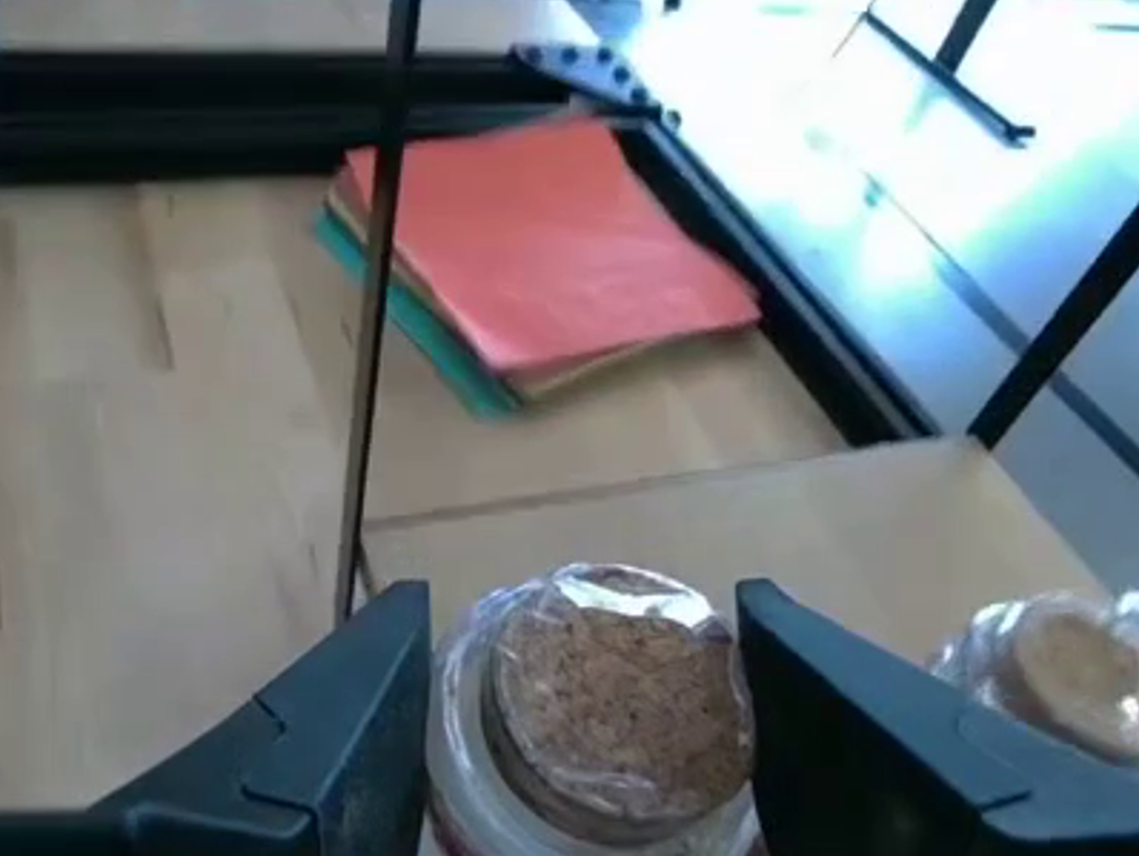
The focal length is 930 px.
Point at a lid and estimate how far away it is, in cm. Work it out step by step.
Location: (613, 705)
Opposite edges: (616, 568), (616, 843)
Size in pixels = 843 - 568 = 275 px
Real size: about 3.0 cm
Distance = focal length * real size / size in pixels = 930 * 3.0 / 275 = 10.1 cm
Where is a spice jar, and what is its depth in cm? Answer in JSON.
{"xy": [1054, 659], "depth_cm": 15.7}
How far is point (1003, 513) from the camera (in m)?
0.269
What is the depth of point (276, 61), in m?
0.433
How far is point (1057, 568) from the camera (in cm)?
25.8
